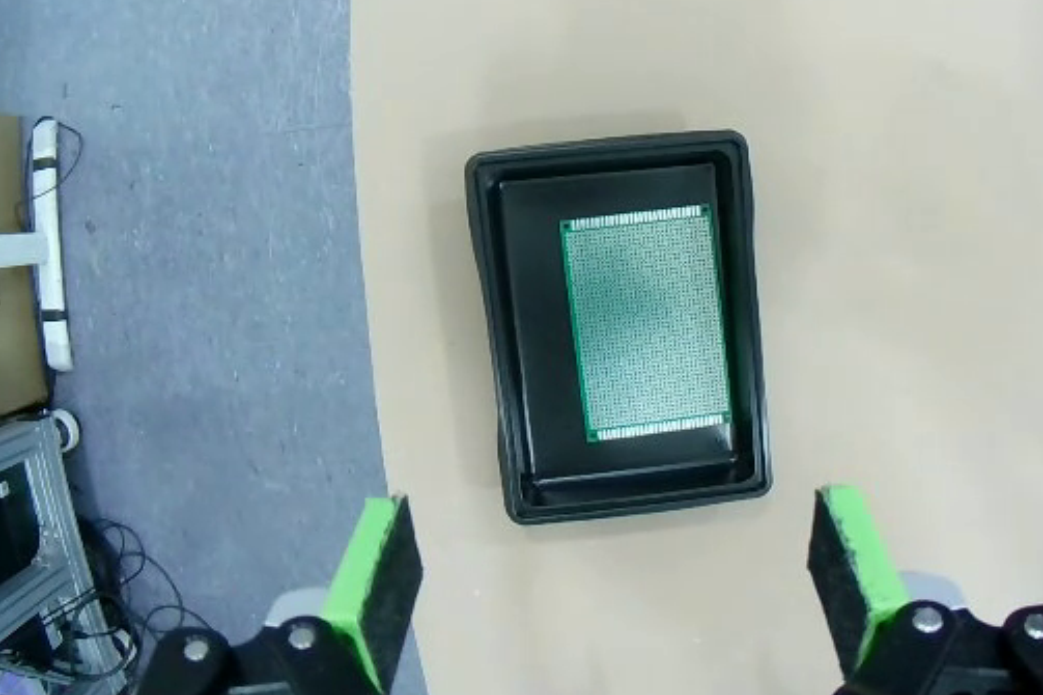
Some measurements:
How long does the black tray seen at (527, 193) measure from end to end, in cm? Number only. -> 19.0
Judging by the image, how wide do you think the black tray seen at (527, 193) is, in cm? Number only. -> 13.2
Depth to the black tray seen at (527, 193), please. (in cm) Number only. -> 38.3
